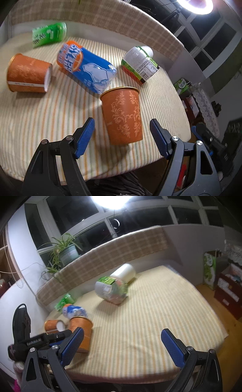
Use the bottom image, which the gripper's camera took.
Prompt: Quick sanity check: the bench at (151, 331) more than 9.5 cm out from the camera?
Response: Yes

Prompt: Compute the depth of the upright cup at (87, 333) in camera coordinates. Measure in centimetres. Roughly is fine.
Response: ~22 cm

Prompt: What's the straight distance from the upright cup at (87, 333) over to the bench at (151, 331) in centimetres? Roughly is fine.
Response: ~16 cm

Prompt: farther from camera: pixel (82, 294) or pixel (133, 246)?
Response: Pixel (82, 294)

